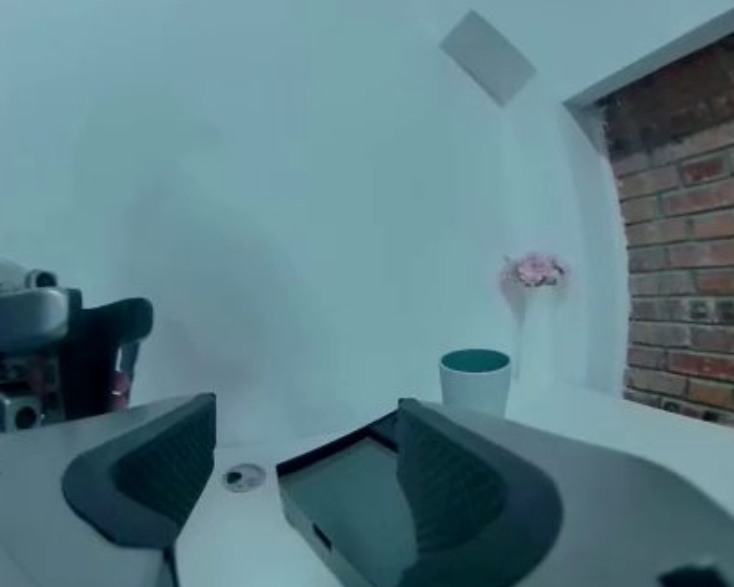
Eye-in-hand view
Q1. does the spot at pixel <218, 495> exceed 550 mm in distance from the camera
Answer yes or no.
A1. No

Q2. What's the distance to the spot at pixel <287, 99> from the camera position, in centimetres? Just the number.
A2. 41.4

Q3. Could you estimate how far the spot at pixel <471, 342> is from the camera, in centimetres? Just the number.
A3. 60.6

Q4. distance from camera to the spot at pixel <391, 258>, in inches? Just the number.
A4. 20.3

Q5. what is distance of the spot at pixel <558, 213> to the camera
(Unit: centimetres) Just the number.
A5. 54.4

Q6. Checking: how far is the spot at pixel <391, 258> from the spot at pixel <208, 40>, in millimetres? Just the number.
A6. 570

